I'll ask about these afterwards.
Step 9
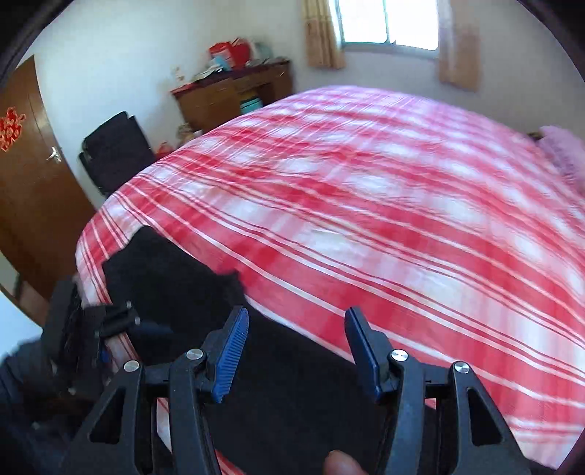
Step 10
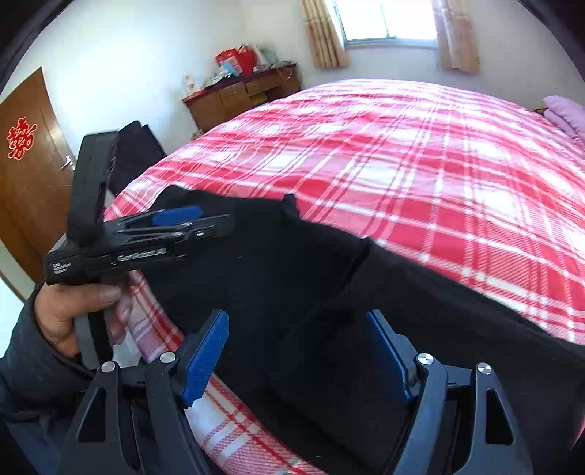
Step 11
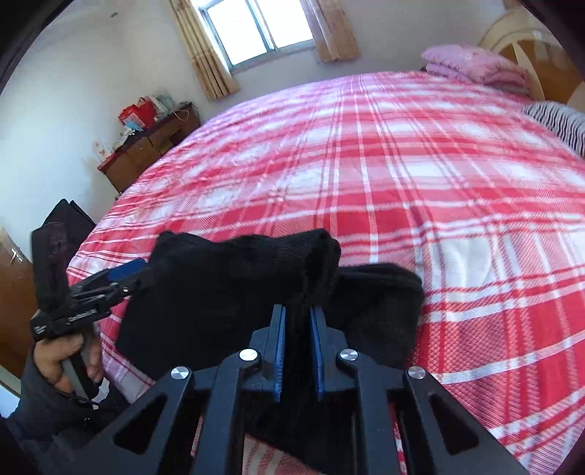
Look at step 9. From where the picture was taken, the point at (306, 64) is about 179.4 cm away.
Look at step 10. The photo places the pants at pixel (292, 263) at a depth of 18.4 cm.
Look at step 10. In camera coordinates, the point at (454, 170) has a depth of 23.5 cm.
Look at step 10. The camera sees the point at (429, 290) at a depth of 13.4 cm.
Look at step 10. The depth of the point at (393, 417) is 9.2 cm.
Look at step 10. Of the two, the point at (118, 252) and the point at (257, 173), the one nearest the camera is the point at (118, 252).
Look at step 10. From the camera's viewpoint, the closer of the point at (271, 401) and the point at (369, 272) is the point at (271, 401).
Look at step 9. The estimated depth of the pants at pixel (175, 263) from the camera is 29.7 cm.
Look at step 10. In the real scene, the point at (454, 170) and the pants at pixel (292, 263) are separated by 25.6 cm, point to point.
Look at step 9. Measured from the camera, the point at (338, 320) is 23.2 cm away.
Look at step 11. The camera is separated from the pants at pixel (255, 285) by 14.4 cm.
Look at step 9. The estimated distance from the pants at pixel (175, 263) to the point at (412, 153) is 54.4 cm.
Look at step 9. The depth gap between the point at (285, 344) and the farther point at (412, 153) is 24.0 cm.
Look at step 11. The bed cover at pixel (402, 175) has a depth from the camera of 25.1 cm.
